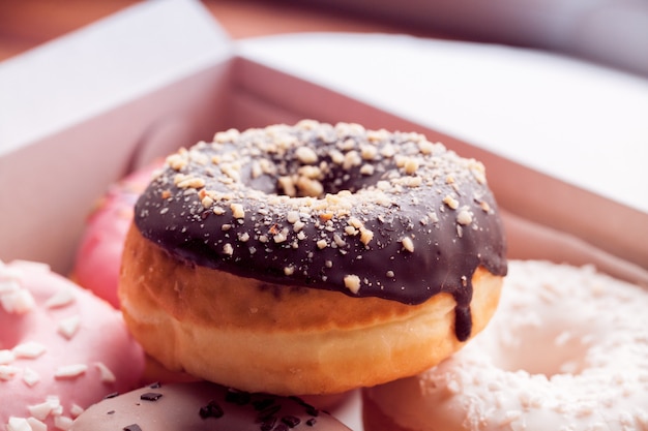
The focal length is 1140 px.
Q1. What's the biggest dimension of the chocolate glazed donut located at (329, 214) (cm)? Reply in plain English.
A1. I'd say 8.2 cm.

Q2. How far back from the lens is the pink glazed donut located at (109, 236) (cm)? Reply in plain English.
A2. Roughly 33.2 cm.

